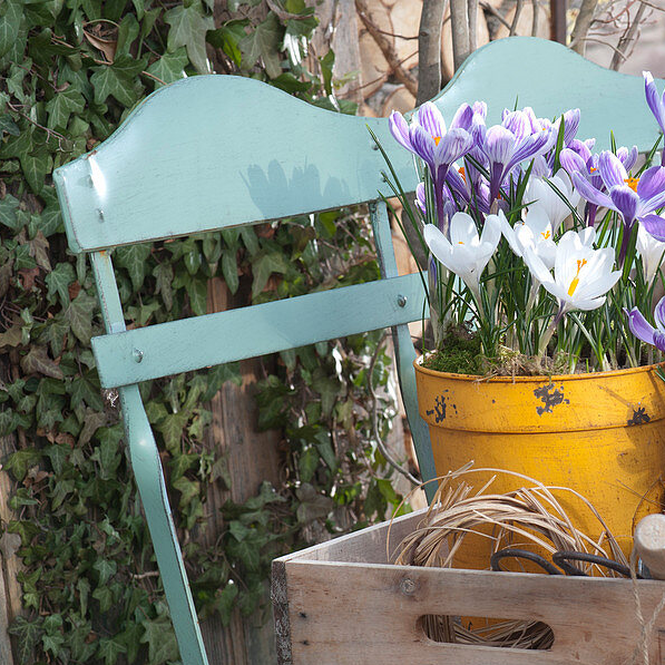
Would you mind estimating how wide the coil of raffia at [501, 533] is?

0.14 m.

